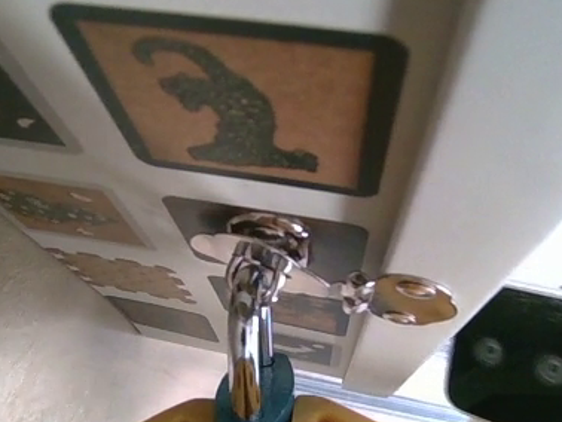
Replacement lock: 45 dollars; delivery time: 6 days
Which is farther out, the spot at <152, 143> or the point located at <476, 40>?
the spot at <152, 143>
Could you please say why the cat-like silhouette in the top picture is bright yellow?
It's actually dark, not yellow.
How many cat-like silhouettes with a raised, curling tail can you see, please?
There is one cat-like silhouette with a raised, curling tail.
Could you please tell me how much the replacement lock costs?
45 dollars
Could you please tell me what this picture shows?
It shows a shiny metal fitting with a key-like piece in front of a pale panel decorated with dark-bordered pictures, one of which has a dark cat-like silhouette on a brown background.
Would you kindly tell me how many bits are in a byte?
Eight bits
